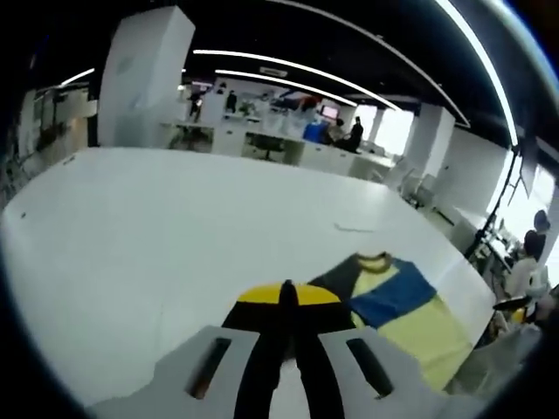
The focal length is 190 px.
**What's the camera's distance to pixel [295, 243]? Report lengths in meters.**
Maybe 0.474 meters.

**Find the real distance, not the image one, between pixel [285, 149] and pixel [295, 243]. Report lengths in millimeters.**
Best guess: 2982 millimeters.

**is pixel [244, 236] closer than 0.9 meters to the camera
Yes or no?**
Yes

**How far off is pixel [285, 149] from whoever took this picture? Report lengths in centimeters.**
324.5 centimeters or so.

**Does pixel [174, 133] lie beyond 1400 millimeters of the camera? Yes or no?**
Yes

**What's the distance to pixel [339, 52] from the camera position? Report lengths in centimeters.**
It's about 277.9 centimeters away.

